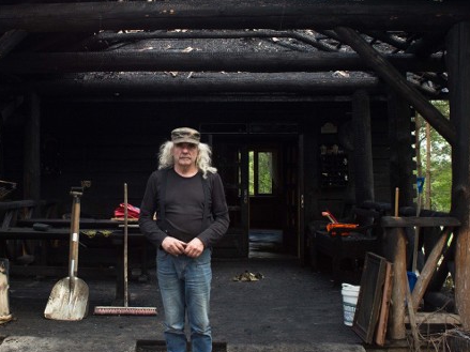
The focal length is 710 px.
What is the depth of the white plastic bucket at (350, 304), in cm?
660.2
